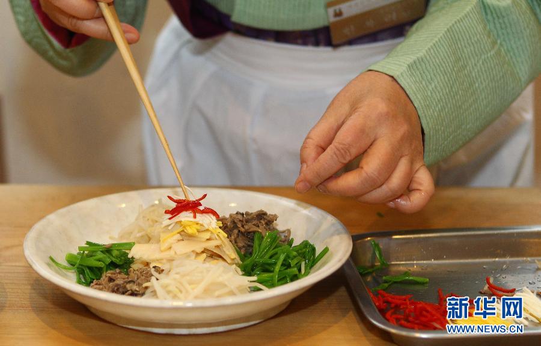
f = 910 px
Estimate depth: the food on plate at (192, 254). About 81.3 cm.
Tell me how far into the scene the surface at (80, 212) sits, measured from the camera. About 88.2 cm.
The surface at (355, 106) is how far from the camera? About 82.4 cm.
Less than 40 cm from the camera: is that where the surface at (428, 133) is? No.
